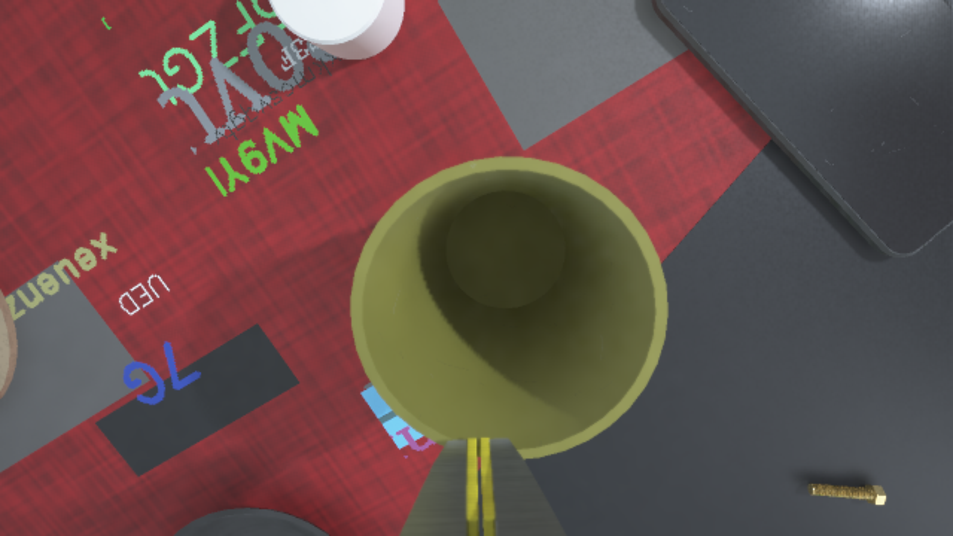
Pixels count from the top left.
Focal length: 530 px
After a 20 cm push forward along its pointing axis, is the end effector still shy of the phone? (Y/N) N
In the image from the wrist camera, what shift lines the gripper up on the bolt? right: 16.8 cm, down: 6.7 cm
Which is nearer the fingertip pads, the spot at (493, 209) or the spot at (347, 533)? the spot at (493, 209)
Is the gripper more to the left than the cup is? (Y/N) Y
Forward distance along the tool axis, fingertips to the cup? 9.1 cm
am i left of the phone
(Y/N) Y
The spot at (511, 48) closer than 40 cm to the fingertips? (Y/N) Y
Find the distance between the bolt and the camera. 23.9 cm
